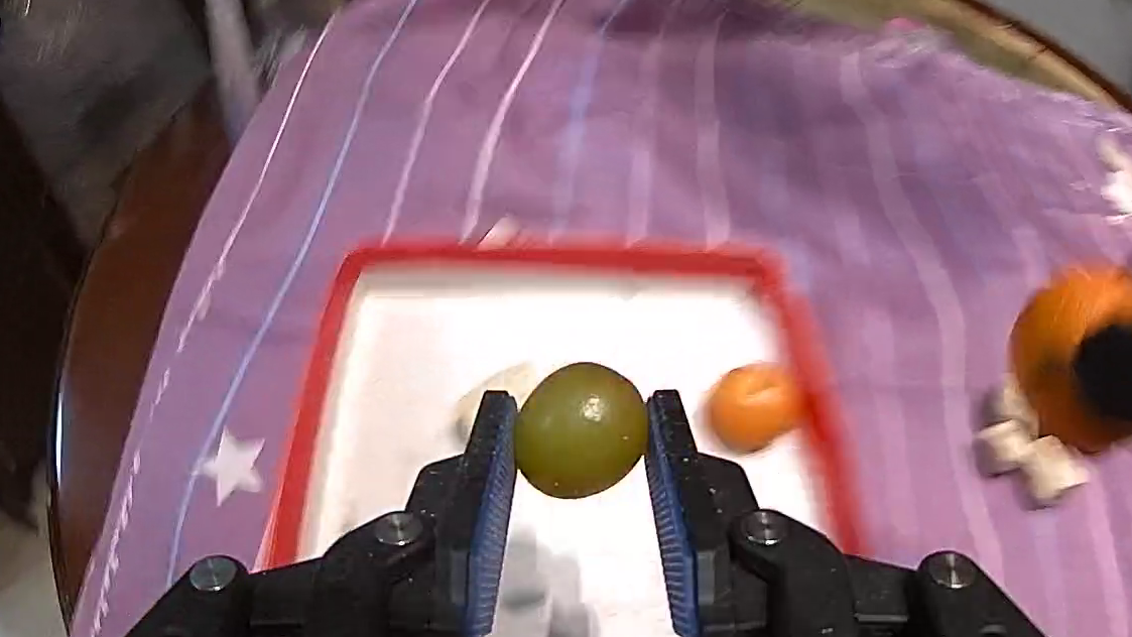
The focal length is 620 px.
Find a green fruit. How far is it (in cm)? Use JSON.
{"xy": [582, 423], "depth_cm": 10.5}
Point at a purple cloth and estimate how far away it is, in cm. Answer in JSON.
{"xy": [564, 87], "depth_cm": 38.0}
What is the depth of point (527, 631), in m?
0.187
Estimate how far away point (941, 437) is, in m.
0.245
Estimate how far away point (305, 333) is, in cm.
26.6
